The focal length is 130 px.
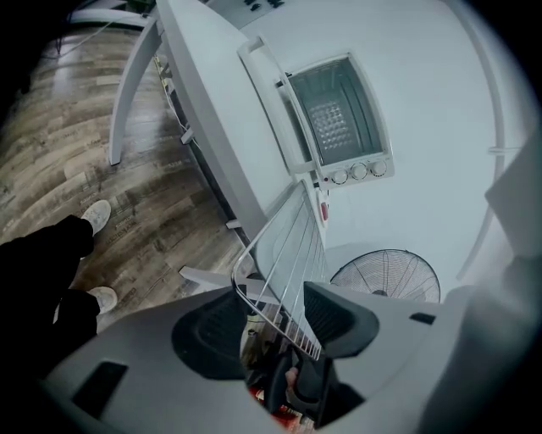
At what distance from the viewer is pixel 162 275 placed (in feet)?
1.705

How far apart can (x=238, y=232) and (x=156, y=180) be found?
0.695 meters

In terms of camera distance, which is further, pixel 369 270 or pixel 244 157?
pixel 369 270

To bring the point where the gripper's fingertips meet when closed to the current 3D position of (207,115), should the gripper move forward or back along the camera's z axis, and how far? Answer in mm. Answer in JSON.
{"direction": "back", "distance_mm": 22}

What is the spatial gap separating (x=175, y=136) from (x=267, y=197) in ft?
3.250

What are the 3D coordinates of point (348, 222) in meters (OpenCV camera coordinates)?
(0.451, 0.011, 0.698)

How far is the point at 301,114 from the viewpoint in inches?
12.31

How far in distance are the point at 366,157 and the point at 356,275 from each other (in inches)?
25.77

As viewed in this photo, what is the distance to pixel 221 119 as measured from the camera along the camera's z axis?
9.0 centimetres

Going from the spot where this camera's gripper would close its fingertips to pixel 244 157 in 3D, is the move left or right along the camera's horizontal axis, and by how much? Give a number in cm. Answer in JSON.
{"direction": "left", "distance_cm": 3.5}

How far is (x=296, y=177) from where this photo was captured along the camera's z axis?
0.243 meters

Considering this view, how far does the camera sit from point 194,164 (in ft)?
2.540

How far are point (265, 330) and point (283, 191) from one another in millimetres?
1513

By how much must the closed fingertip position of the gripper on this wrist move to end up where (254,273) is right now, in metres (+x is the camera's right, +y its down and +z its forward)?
(-0.180, 0.445, 1.040)

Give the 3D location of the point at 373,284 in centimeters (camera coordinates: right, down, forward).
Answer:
(60.1, 38.0, 59.7)

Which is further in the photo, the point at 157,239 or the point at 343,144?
the point at 157,239

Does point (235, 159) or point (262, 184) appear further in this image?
point (262, 184)

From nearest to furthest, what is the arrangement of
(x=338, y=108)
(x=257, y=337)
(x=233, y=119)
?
(x=233, y=119) < (x=338, y=108) < (x=257, y=337)

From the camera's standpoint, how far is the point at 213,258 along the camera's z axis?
0.829 meters

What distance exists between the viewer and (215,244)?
0.861 metres

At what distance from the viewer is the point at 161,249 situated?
0.544 metres

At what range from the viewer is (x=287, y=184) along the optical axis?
0.201 metres

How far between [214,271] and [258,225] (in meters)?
0.857

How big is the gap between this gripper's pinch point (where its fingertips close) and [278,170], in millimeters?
143

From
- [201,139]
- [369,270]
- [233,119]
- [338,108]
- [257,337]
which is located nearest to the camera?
[233,119]

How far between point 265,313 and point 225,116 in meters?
1.510

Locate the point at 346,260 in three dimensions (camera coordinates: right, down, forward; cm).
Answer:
(54.7, 29.6, 84.7)
